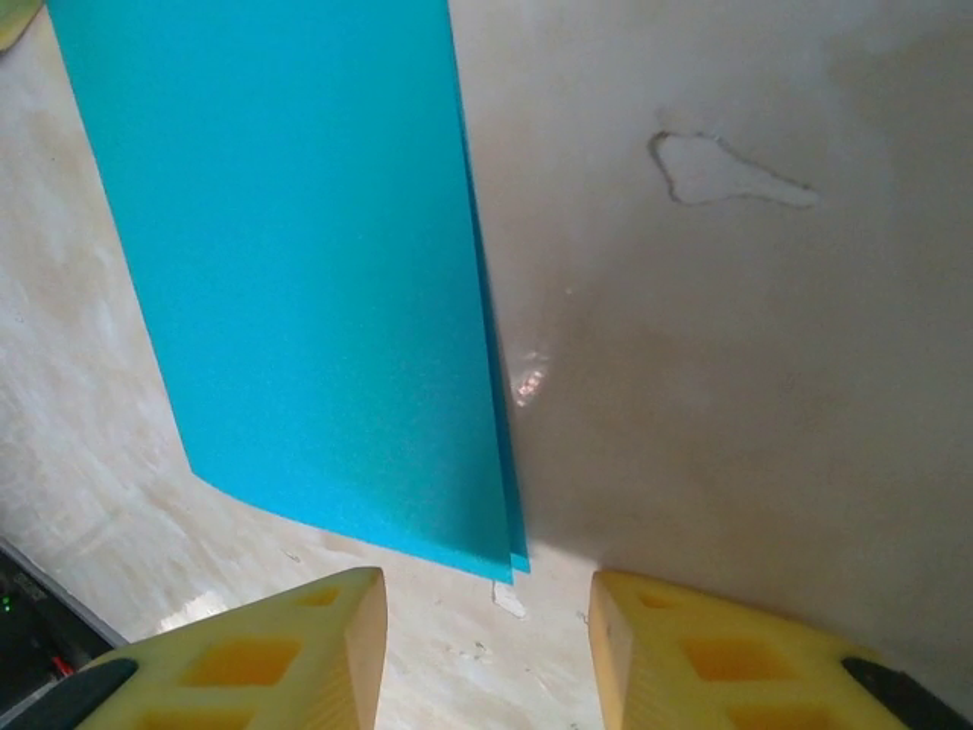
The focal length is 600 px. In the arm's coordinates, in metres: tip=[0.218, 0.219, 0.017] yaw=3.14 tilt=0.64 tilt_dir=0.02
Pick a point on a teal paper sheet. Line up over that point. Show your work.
Teal paper sheet: at (282, 151)
Going straight down, the gripper lands at: (521, 565)
Offset right in the image ≈ -0.046 m
Offset up in the image ≈ 0.063 m
Image right, in the arm's axes = (cos(yaw), sin(yaw)) = (cos(3.14), sin(3.14)) = (-1.000, 0.002)
Image up, in the arm's axes = (-sin(yaw), cos(yaw)) = (-0.002, -1.000)
Move = offset right · image right + offset up · image up = -0.046 · (-1.000, 0.002) + 0.063 · (-0.002, -1.000) = (0.046, -0.063) m
Goal = tip + move = (0.218, 0.219) + (0.046, -0.063) = (0.264, 0.156) m
Distance to move = √(0.046² + (-0.063)²) = 0.078 m
Lined up before the move (within 0.02 m)? 0.078 ≥ 0.02, so no
